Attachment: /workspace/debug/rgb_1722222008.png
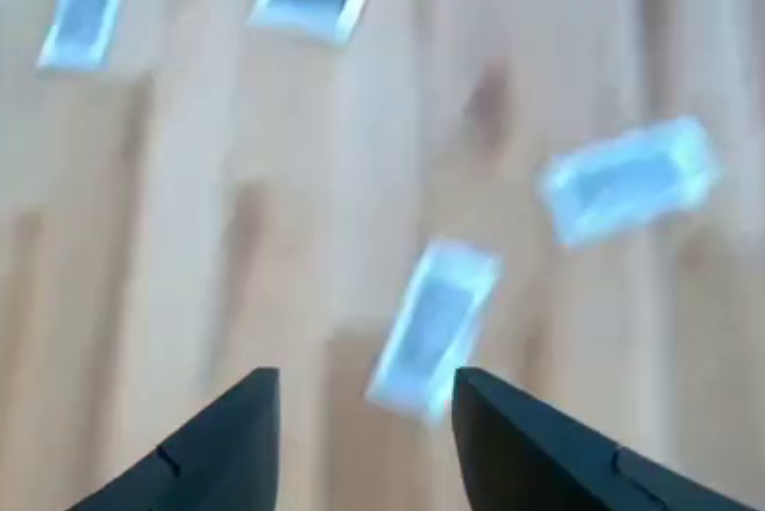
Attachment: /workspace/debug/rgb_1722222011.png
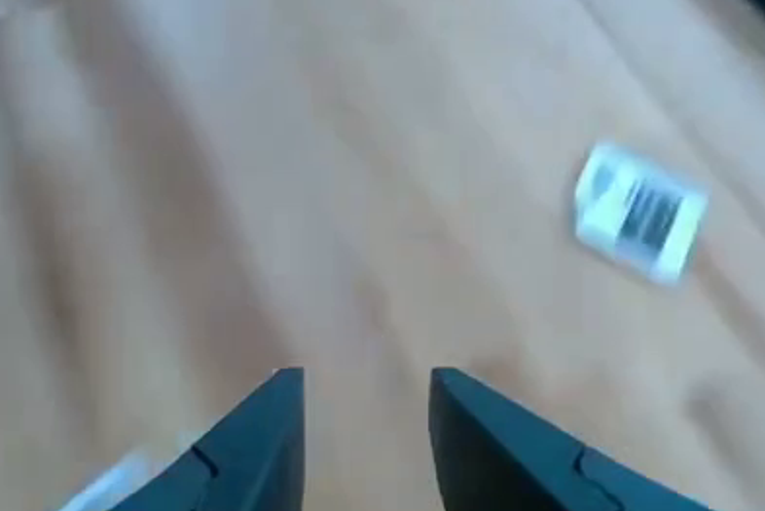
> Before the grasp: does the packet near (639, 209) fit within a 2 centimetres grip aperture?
No
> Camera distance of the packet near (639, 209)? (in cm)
28.4
